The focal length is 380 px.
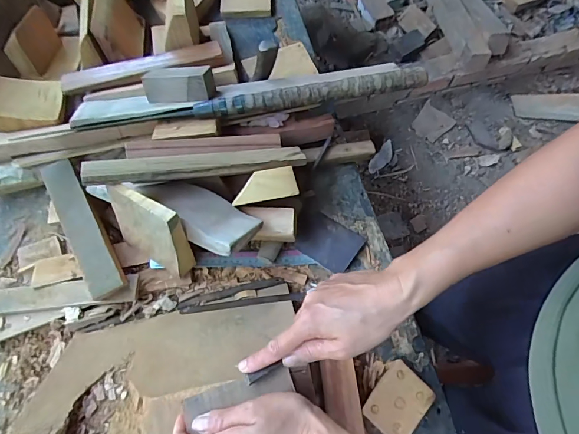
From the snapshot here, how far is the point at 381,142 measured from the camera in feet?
4.918

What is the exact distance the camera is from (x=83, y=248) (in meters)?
0.568

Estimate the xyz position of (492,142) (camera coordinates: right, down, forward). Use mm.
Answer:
(796, -291, 1491)

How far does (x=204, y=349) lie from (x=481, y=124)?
4.855 feet

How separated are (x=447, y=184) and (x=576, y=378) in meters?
1.220

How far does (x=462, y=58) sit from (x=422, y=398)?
1.406 m

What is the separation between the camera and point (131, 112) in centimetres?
62.1

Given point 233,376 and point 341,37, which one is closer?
point 233,376

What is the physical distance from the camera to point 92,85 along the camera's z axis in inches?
26.88

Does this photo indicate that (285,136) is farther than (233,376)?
Yes

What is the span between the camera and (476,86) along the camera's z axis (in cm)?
158.9

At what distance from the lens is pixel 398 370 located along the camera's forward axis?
1.723 feet

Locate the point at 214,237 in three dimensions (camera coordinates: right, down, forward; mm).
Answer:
(-102, 28, 520)

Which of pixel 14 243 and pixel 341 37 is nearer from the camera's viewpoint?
pixel 14 243

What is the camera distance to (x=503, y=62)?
1520 mm

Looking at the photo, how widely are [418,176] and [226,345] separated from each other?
115.6 cm

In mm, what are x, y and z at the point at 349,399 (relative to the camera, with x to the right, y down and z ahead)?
(80, 243, 505)

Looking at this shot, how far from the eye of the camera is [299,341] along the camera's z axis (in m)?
0.353

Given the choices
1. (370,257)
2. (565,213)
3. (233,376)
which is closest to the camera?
(565,213)

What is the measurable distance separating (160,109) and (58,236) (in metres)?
0.273

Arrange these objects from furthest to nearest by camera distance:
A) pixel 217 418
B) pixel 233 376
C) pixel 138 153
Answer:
pixel 138 153
pixel 233 376
pixel 217 418

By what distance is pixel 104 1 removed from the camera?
76.2 cm

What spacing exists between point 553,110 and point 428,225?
771 mm
